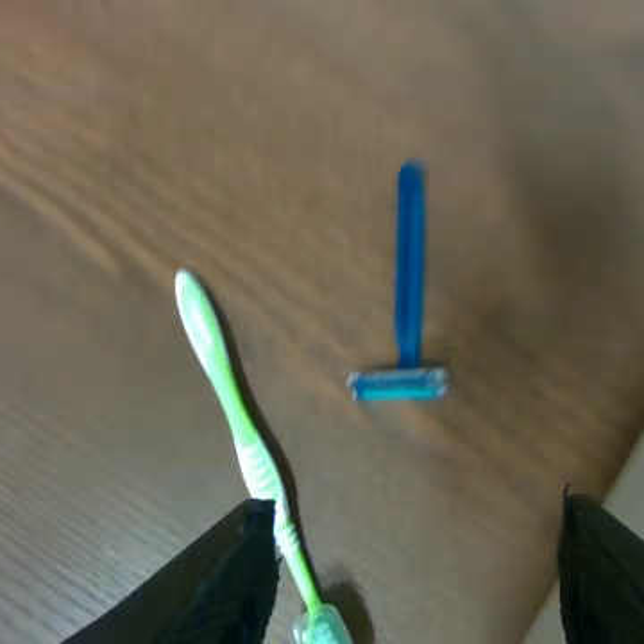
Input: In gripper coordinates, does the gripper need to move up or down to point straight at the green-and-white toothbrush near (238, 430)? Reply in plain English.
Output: You'd move down.
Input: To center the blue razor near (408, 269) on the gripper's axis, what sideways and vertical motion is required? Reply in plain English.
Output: You'd move 0.2 cm to the right and 2.5 cm down.
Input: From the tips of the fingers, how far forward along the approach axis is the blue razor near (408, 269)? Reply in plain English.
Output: Roughly 18.7 cm ahead of the tips.
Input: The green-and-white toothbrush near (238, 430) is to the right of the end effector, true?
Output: no
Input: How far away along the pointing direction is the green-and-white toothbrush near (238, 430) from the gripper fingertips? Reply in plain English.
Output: The green-and-white toothbrush near (238, 430) is 12.6 cm ahead.
